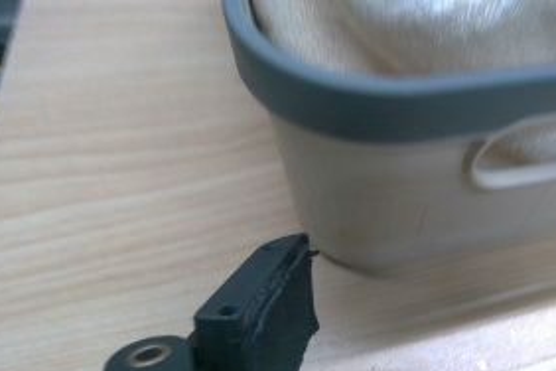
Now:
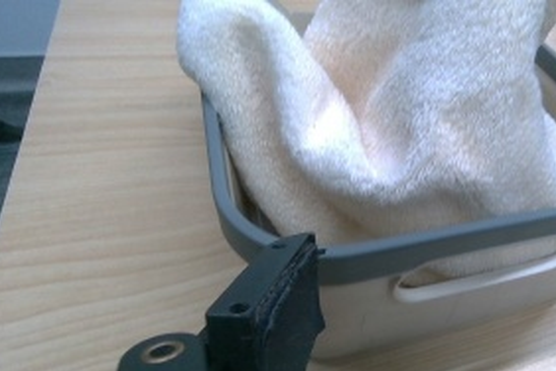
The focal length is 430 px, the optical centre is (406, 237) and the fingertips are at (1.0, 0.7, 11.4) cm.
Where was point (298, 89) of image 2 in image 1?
out of view
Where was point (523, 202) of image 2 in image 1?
out of view
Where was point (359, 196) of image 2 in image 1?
[429, 18]
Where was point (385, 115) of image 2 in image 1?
out of view
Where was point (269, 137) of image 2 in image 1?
out of view
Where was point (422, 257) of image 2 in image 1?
[518, 110]
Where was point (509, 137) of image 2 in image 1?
out of view
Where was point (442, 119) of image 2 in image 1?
out of view
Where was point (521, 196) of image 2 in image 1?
out of view
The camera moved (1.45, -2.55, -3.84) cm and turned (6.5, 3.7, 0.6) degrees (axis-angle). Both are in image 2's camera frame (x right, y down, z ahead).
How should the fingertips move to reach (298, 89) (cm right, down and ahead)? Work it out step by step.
In image 1: out of view, so can't triangulate
Depth by eye ≈ 16.1 cm
Right of the camera = (x − centre x) × depth / focal length = (298 − 406) × 16.1 / 430 = -4.0 cm
Down from the camera = (y − centre y) × depth / focal length = (89 − 237) × 16.1 / 430 = -5.5 cm
From the fingertips = (right, down, depth) − fingertips = (-4.0, -5.5, 16.1) − (1.0, 0.7, 11.4) = (-5.0, -6.2, 4.7) cm
Is that point where the fingertips would close? no
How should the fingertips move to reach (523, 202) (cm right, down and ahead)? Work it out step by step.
In image 1: out of view, so can't triangulate
Depth by eye ≈ 16.0 cm
Right of the camera = (x − centre x) × depth / focal length = (523 − 406) × 16.0 / 430 = 4.4 cm
Down from the camera = (y − centre y) × depth / focal length = (202 − 237) × 16.0 / 430 = -1.3 cm
From the fingertips = (right, down, depth) − fingertips = (4.4, -1.3, 16.0) − (1.0, 0.7, 11.4) = (3.4, -2.0, 4.6) cm
Is that point where the fingertips would close? no
